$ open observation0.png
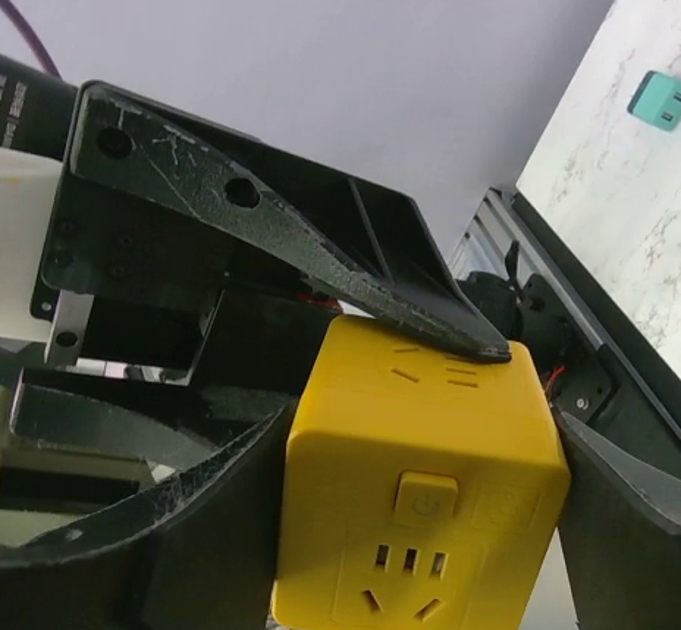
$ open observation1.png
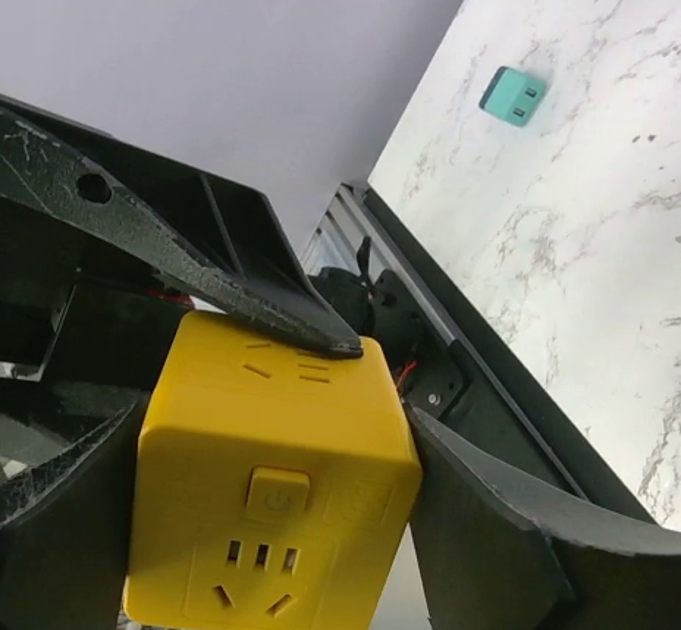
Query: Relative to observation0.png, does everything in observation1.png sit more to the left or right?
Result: left
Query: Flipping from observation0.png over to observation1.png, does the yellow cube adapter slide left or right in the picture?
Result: left
